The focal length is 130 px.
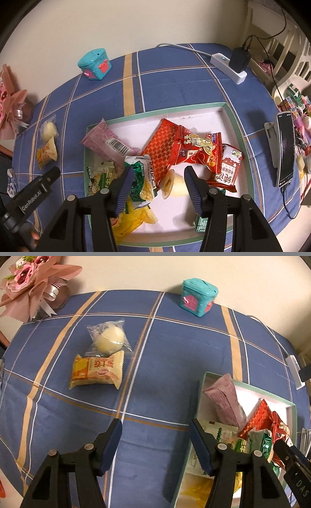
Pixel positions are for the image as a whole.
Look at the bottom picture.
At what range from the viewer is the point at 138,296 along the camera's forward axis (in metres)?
0.33

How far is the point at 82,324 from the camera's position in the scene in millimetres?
282

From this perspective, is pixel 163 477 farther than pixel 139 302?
No

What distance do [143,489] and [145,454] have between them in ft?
0.20

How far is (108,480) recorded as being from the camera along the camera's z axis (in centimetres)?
15.3

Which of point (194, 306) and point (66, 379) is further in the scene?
point (194, 306)

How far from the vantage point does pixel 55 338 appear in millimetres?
265

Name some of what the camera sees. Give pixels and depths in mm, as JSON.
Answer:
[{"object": "wrapped bun", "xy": [110, 338], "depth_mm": 213}, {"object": "packet", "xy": [98, 371], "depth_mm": 189}]

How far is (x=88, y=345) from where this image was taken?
25.3 cm

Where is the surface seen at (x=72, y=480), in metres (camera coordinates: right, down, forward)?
(-0.145, 0.169, 0.143)

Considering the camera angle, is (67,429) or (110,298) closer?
(67,429)

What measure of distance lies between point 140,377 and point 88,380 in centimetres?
8.8

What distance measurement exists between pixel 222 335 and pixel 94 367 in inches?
11.17

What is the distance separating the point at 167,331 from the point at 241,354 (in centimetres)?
18.0

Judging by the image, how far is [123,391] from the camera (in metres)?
0.21

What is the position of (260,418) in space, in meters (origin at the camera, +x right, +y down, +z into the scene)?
(0.205, 0.068, 0.186)

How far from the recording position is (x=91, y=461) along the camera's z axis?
0.201 feet

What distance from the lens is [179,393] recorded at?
0.22m
